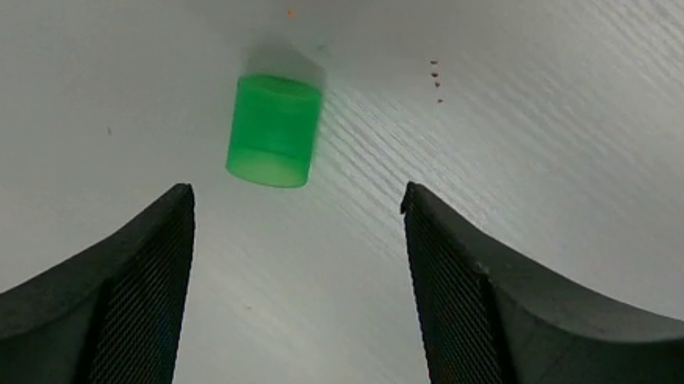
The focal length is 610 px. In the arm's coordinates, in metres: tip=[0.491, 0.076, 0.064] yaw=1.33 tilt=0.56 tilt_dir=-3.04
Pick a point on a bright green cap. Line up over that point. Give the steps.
Bright green cap: pixel (277, 108)
Going straight down, the gripper lands at: (329, 126)
Error right in the picture ~ -0.013 m
Error up in the picture ~ 0.009 m
Picture right, in the arm's axes = (cos(yaw), sin(yaw)) = (cos(1.33), sin(1.33)) = (0.238, 0.971)
Picture up, in the arm's axes = (-sin(yaw), cos(yaw)) = (-0.971, 0.238)
Move = error right * picture right + error up * picture up = -0.013 * (0.238, 0.971) + 0.009 * (-0.971, 0.238) = (-0.012, -0.010) m
New position = tip + move = (0.491, 0.076) + (-0.012, -0.010) = (0.479, 0.066) m
Length of the move = sqrt((-0.012)**2 + (-0.010)**2) = 0.016 m
Lined up to begin with (within 0.02 m)? 0.016 < 0.02, so yes
